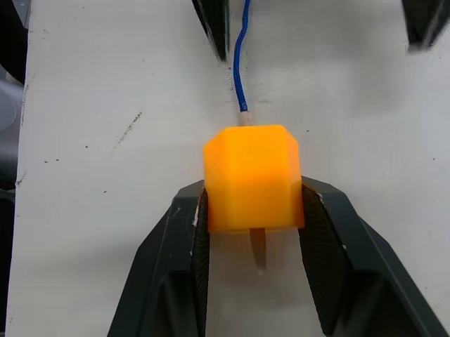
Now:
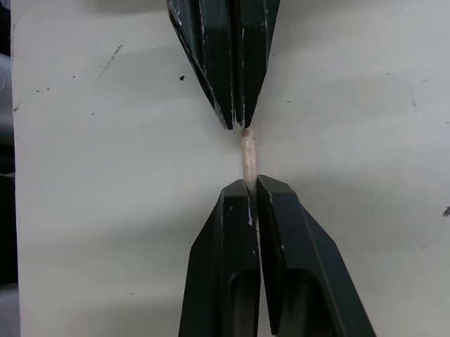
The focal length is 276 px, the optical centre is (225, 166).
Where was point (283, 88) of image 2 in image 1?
[317, 159]
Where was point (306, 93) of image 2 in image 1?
[342, 165]
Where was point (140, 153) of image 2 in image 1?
hidden
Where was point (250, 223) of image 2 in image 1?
on the gripper
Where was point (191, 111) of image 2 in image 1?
hidden
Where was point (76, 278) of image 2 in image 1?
out of view
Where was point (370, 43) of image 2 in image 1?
[412, 110]
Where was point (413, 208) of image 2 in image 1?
out of view
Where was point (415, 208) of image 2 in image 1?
out of view
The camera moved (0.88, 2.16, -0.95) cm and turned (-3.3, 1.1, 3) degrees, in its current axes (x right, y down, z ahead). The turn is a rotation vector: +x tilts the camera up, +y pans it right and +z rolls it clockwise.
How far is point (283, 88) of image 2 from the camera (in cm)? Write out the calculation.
In image 1: (317, 159)
Lens distortion: small
Without the rotation = (317, 159) rotated by (3.3, -1.1, -3) degrees = (311, 138)
Parallax in y = 138 - 88 = 50 px
Pixels from centre = 138 - 166 = -28 px
Depth = (focal length × move down - pixels from centre × move ahead) / parallax = (276 × 2.16 - (-28) × (-0.95)) / 50 = (596.16 - 26.6) / 50 = 569.56 / 50 = 11.4 cm
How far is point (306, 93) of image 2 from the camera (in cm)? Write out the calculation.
In image 1: (342, 165)
Lens distortion: small
Without the rotation = (342, 165) rotated by (3.3, -1.1, -3) degrees = (335, 143)
Parallax in y = 143 - 93 = 50 px
Pixels from centre = 143 - 166 = -23 px
Depth = (focal length × move down - pixels from centre × move ahead) / parallax = (276 × 2.16 - (-23) × (-0.95)) / 50 = (596.16 - 21.85) / 50 = 574.31 / 50 = 11.5 cm
